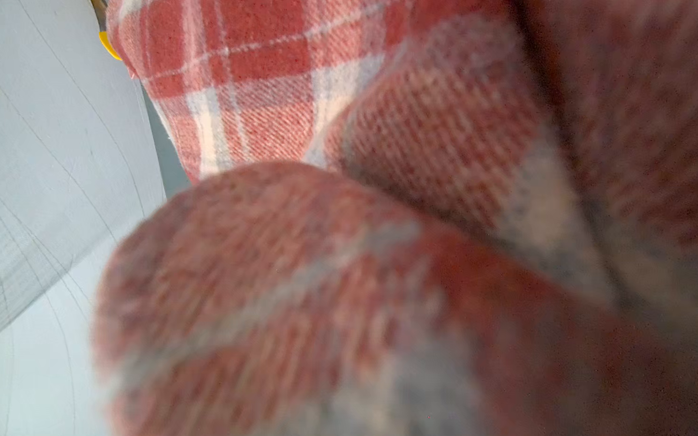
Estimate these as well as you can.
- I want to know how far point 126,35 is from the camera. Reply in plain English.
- Seen from the camera, point 126,35 lies at a depth of 17.1 centimetres.
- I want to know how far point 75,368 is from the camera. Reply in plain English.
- Seen from the camera, point 75,368 lies at a depth of 61.0 centimetres.
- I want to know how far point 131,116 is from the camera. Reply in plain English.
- Seen from the camera, point 131,116 lies at a depth of 62.2 centimetres.
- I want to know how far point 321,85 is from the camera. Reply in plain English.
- Seen from the camera, point 321,85 lies at a depth of 9.3 centimetres.
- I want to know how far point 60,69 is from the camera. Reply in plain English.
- Seen from the camera, point 60,69 lies at a depth of 55.1 centimetres.
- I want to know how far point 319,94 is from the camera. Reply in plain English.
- Seen from the camera, point 319,94 lies at a depth of 9.4 centimetres.
